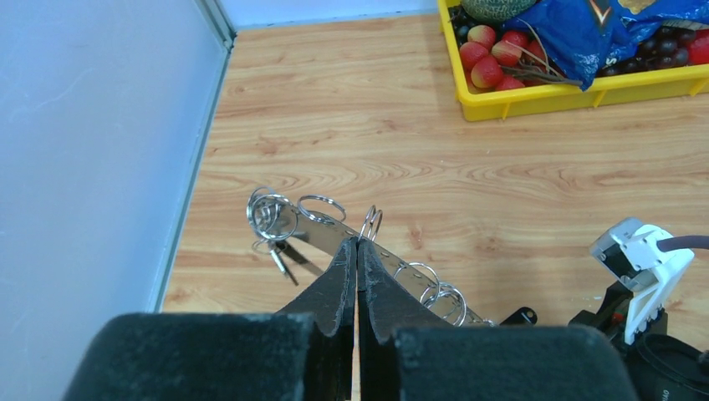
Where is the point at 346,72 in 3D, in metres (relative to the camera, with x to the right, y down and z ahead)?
(-0.024, -0.218, 0.598)

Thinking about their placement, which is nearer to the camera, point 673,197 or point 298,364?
point 298,364

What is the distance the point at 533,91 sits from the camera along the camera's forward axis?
1.488ft

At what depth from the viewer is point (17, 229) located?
1.125 feet

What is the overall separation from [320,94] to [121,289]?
0.394 meters

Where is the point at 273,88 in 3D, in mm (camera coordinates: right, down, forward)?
(-146, -192, 603)

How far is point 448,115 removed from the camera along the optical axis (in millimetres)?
530

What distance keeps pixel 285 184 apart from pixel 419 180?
18.8cm

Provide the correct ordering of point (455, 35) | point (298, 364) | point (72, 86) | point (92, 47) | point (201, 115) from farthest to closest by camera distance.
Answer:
1. point (201, 115)
2. point (455, 35)
3. point (92, 47)
4. point (72, 86)
5. point (298, 364)

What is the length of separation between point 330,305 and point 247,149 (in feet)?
1.673

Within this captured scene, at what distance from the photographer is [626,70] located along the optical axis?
45.9 centimetres

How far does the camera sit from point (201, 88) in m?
0.638

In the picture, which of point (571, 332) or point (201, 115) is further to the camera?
point (201, 115)

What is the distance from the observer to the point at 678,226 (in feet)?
1.366

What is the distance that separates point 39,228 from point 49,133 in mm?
100

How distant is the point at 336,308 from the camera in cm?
8.2

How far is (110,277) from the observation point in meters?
0.445
